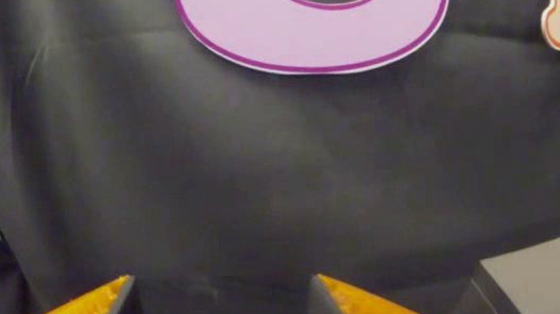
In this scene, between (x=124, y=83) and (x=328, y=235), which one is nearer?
(x=124, y=83)

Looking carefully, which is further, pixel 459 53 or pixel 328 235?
pixel 328 235

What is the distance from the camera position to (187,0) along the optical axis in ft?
0.736

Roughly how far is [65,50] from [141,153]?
0.120 m

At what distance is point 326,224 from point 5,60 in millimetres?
331

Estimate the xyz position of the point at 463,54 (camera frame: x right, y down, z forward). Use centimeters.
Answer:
(14.7, -8.8, 23.7)

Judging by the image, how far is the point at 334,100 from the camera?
0.254 m

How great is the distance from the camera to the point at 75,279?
1.051 ft

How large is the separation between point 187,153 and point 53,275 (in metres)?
0.249

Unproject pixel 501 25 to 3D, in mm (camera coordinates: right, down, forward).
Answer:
(186, -118, 223)

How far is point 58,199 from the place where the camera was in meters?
0.281

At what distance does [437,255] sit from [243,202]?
203 mm

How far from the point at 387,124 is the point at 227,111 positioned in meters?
0.123

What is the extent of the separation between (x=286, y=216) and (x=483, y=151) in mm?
184

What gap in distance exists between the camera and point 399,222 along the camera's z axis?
293mm

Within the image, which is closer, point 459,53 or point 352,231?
point 459,53

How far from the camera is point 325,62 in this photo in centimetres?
24.2

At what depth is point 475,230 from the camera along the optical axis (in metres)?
0.300

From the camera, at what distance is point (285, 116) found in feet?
0.850

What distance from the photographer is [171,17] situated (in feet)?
0.766

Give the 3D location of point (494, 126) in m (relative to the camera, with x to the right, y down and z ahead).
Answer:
(0.185, -0.028, 0.259)
